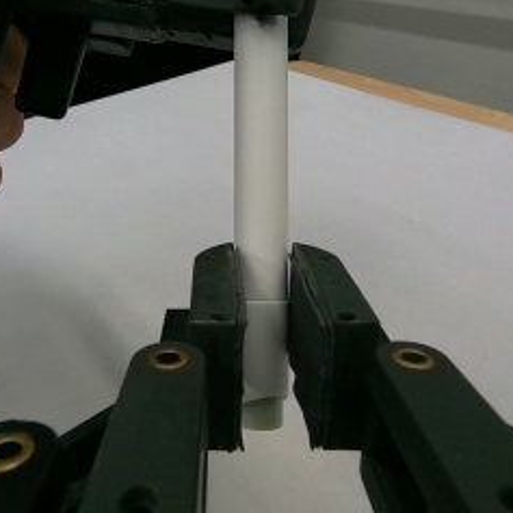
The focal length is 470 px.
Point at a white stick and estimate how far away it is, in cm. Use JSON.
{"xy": [258, 33], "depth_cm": 9.3}
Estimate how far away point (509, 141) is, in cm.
38.2
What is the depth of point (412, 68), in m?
1.43
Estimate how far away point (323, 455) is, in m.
0.18
